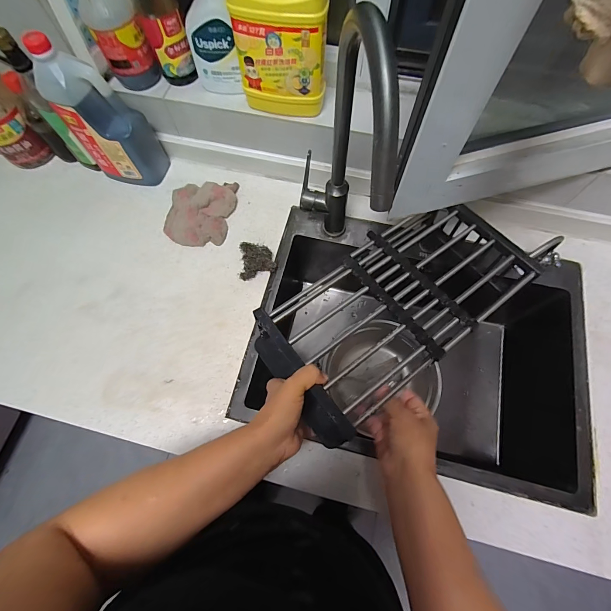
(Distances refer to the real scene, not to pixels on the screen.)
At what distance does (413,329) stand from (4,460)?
5.581 ft

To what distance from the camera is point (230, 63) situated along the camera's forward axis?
1.913 ft

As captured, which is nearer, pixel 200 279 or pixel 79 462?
pixel 200 279

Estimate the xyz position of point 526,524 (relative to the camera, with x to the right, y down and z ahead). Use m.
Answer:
(0.336, 0.334, 0.490)

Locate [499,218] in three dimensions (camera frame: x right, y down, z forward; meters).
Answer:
(0.428, -0.192, 0.710)

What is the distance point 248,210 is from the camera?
0.70 meters

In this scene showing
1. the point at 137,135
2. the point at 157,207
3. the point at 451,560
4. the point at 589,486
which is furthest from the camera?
the point at 157,207

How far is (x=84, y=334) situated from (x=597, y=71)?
0.78 meters

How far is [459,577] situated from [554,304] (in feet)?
2.25

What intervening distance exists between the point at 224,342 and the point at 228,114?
0.49m

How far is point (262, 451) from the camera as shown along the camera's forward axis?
338mm

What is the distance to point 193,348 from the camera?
0.59 meters

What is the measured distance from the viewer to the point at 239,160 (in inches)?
29.23

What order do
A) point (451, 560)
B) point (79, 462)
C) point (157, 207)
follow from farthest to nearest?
point (79, 462) > point (157, 207) > point (451, 560)

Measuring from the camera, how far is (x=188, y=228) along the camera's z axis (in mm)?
664

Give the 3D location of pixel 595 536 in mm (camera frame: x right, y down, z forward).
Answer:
(436, 348, 485)

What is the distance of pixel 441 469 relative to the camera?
51.9cm

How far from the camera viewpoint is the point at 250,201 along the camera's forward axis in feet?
2.32

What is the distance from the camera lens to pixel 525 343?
2.673 ft

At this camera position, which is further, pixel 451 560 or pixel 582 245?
pixel 582 245

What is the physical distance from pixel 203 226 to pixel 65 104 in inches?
11.61

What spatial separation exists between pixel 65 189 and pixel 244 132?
1.612ft

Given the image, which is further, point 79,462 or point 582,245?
point 79,462
